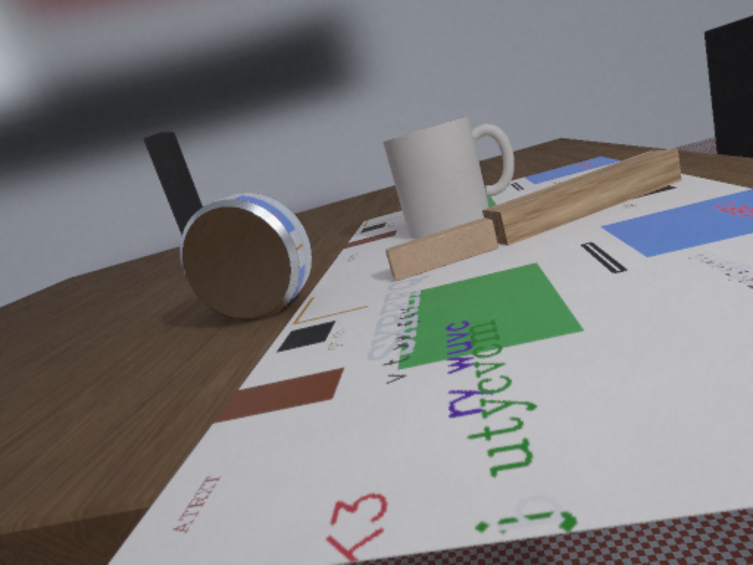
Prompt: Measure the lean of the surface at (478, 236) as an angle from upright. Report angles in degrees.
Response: around 0 deg

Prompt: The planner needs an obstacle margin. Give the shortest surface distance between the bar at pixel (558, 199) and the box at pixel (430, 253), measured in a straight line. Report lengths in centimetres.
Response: around 0.4 centimeters

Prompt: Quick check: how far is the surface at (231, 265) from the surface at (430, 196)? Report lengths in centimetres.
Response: around 17.9 centimeters

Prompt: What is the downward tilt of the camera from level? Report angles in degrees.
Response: around 15 deg

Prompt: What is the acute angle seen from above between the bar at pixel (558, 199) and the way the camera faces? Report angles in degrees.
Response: around 77 deg

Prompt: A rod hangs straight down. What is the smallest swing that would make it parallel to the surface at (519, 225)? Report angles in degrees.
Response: around 0 deg

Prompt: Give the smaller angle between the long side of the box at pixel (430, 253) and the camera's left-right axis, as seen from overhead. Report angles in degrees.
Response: around 8 deg

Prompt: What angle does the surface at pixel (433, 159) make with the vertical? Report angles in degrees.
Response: around 0 deg

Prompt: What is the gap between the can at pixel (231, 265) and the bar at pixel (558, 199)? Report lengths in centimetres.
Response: around 12.6 centimeters

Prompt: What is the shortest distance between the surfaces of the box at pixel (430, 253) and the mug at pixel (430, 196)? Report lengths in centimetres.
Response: around 7.4 centimeters

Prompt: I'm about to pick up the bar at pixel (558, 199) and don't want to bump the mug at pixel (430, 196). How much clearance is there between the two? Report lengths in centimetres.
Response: around 6.2 centimeters

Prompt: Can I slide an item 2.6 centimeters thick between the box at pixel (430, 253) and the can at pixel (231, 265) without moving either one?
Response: yes

